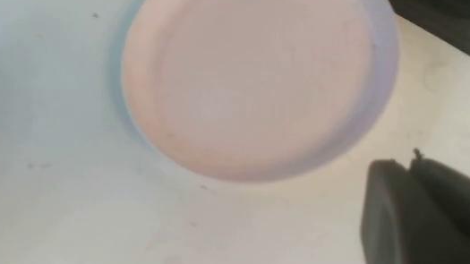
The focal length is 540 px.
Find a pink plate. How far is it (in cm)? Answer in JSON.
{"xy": [261, 51], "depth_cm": 39.3}
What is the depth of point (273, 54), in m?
0.390
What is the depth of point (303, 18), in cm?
39.7
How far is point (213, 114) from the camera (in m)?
0.379
